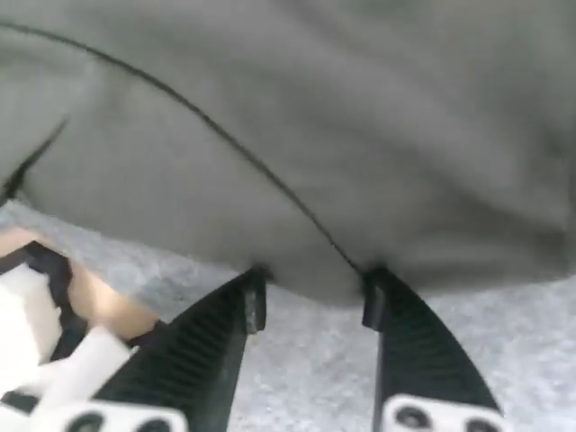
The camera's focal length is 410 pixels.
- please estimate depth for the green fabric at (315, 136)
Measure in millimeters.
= 113
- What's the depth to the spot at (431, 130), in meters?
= 0.106
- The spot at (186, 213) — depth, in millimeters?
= 129
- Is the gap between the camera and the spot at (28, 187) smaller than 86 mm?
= No
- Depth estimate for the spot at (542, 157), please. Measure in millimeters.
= 107
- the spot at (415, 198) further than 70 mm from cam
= Yes
